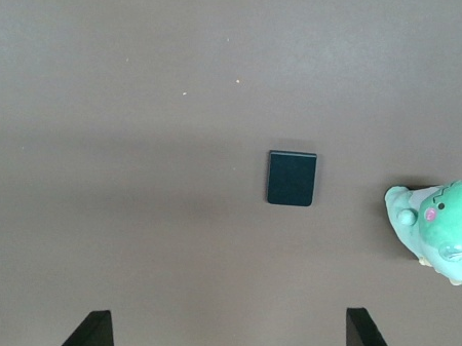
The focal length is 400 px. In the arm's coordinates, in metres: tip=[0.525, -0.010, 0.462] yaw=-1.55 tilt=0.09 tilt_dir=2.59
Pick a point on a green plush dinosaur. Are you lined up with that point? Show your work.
Green plush dinosaur: at (450, 231)
Where the gripper would land: (260, 152)
Offset right in the image ≈ 0.227 m
Offset up in the image ≈ -0.072 m
Image right, in the arm's axes = (cos(yaw), sin(yaw)) = (cos(-1.55), sin(-1.55)) = (0.021, -1.000)
Image up, in the arm's axes = (-sin(yaw), cos(yaw)) = (1.000, 0.021)
Move = offset right × image right + offset up × image up = 0.227 × (0.021, -1.000) + (-0.072) × (1.000, 0.021) = (-0.067, -0.229) m
Goal = tip + move = (0.525, -0.010) + (-0.067, -0.229) = (0.458, -0.239) m
Distance to move = √((-0.067)² + (-0.229)²) = 0.239 m
Lined up (within 0.02 m)? 0.239 ≥ 0.02, so no
